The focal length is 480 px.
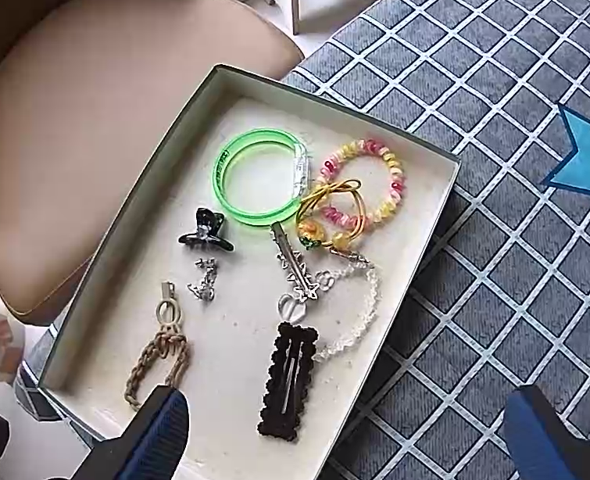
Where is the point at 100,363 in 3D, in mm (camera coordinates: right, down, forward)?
(-153, 93, 344)

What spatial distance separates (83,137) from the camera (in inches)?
21.94

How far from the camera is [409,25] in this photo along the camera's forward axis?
408 millimetres

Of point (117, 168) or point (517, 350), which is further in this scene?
point (117, 168)

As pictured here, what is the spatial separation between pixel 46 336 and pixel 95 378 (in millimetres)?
62

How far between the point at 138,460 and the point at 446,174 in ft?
1.026

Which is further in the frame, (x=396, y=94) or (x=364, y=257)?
(x=396, y=94)

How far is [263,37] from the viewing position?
0.573m

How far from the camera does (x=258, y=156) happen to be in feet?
1.238

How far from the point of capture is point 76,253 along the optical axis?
510 millimetres

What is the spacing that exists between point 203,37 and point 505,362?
1.711ft

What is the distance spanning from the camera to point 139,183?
0.350 metres

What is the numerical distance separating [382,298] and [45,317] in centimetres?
40.1

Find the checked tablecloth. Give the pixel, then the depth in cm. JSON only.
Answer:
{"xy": [513, 359], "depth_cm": 31.5}

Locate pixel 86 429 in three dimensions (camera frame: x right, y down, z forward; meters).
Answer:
(-0.150, 0.130, 0.298)

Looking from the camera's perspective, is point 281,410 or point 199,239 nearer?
point 281,410

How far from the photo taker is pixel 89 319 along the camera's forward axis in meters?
0.349

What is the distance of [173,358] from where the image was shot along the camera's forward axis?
1.110 feet
